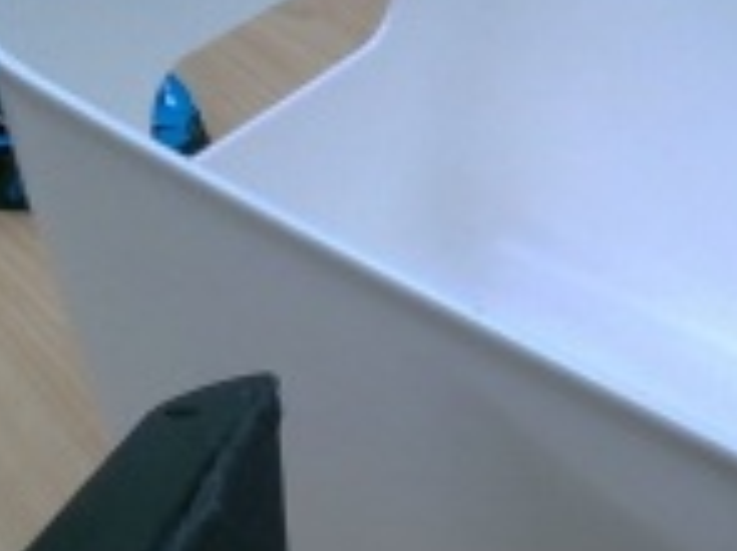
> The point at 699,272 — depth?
The depth is 0.32 metres.
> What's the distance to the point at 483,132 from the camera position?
It's roughly 0.33 metres from the lens.
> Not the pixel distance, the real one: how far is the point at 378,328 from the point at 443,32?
~0.18 metres
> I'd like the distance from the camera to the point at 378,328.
Somewhere near 0.14 metres.
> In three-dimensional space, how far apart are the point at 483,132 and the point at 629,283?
roughly 0.06 metres
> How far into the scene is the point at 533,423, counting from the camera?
Its depth is about 0.13 metres.
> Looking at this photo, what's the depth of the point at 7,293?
Roughly 0.34 metres.
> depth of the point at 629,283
0.33 metres.
